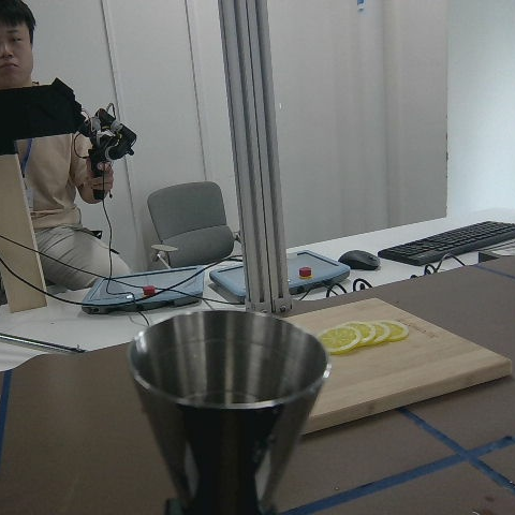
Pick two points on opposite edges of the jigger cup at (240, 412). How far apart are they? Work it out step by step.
Real span: about 7.0 cm
Edges: (145, 412), (309, 412)
Apparent span = 309 - 145 = 164 px
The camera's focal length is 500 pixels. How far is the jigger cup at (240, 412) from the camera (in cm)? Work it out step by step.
Distance from the camera = focal length * real span / apparent span = 500 * 7.0 / 164 = 21.3 cm
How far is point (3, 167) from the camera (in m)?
1.21
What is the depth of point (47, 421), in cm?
56.1
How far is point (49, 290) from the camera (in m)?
1.45
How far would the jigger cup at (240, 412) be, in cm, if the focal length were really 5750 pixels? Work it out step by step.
Distance from the camera = focal length * real span / apparent span = 5750 * 7.0 / 164 = 245.4 cm
